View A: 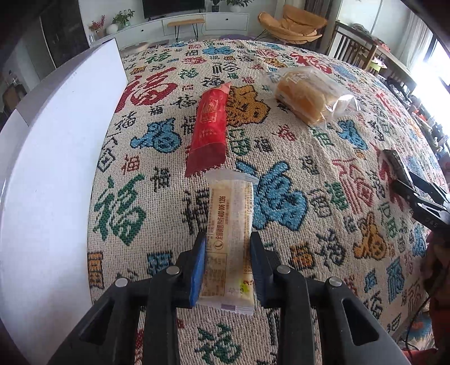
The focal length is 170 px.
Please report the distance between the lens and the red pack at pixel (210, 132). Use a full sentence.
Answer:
The z-distance from the camera to the red pack at pixel (210, 132) is 5.8 inches.
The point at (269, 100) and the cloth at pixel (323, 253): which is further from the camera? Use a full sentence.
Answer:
As for the point at (269, 100) and the cloth at pixel (323, 253), the farther away is the point at (269, 100).
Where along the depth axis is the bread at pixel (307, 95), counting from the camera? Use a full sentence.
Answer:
The bread at pixel (307, 95) appears at a camera distance of 6.4 inches.
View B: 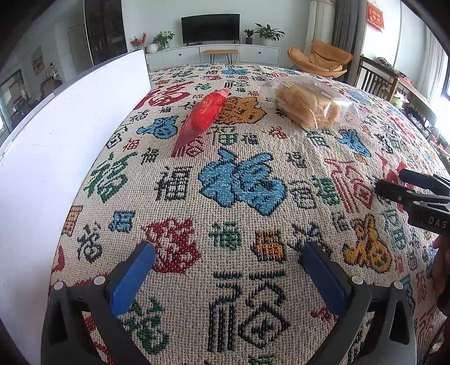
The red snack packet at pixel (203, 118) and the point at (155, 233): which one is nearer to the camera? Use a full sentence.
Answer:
Of the two, the red snack packet at pixel (203, 118) and the point at (155, 233), the one nearest the camera is the point at (155, 233).
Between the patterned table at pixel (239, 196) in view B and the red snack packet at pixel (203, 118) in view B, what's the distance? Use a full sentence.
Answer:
The real-world distance between the patterned table at pixel (239, 196) in view B and the red snack packet at pixel (203, 118) in view B is approximately 3.6 inches.
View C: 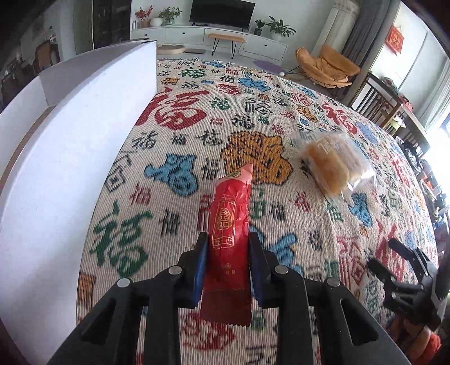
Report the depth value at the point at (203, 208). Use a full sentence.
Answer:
Relative to the camera, the point at (203, 208) sits at a depth of 6.5 inches.
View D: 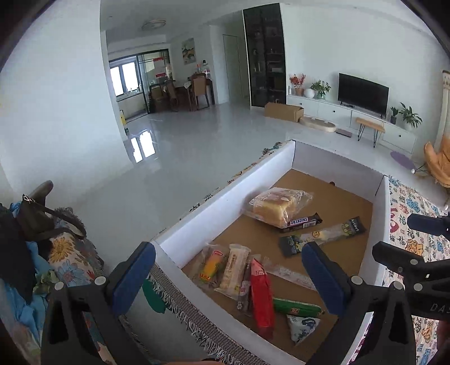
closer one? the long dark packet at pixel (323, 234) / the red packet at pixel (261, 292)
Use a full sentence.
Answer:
Of the long dark packet at pixel (323, 234) and the red packet at pixel (261, 292), nearest the camera position is the red packet.
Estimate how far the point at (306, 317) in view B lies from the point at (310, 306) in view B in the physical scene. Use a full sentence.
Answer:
distance from the point at (310, 306) in view B to the point at (306, 317) in view B is roughly 0.3 inches
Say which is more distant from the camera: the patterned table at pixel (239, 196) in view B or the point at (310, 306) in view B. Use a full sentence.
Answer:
Between the patterned table at pixel (239, 196) in view B and the point at (310, 306) in view B, the object deeper in the scene is the patterned table at pixel (239, 196) in view B.
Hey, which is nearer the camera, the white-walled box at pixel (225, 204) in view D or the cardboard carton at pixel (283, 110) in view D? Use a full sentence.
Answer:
Of the white-walled box at pixel (225, 204) in view D and the cardboard carton at pixel (283, 110) in view D, the one in front from the camera's view is the white-walled box.
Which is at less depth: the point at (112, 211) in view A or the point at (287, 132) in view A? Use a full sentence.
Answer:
Comparing the point at (112, 211) in view A and the point at (287, 132) in view A, the smaller distance from the camera belongs to the point at (112, 211) in view A.
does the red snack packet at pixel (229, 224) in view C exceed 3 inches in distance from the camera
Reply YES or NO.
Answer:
YES
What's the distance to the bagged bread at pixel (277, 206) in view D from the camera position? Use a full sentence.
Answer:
The photo places the bagged bread at pixel (277, 206) in view D at a depth of 11.8 inches.
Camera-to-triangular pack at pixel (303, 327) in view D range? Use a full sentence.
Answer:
The range from the camera to the triangular pack at pixel (303, 327) in view D is 6.3 inches.
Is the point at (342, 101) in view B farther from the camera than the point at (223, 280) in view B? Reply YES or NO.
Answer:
YES
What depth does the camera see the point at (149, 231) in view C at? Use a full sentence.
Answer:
The estimated depth of the point at (149, 231) in view C from the camera is 5.6 inches.
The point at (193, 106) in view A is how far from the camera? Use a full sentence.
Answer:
Seen from the camera, the point at (193, 106) in view A lies at a depth of 7.9 inches.
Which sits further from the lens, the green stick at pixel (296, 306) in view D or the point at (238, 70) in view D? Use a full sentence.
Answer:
Of the point at (238, 70) in view D and the green stick at pixel (296, 306) in view D, the camera is farther from the point at (238, 70) in view D.
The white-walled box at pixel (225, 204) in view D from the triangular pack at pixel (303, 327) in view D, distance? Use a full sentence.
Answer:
In the real scene, the white-walled box at pixel (225, 204) in view D and the triangular pack at pixel (303, 327) in view D are separated by 9.4 inches, point to point.
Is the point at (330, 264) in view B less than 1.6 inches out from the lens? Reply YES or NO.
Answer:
NO
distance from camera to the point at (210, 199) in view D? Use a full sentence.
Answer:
The photo places the point at (210, 199) in view D at a depth of 11.4 inches.
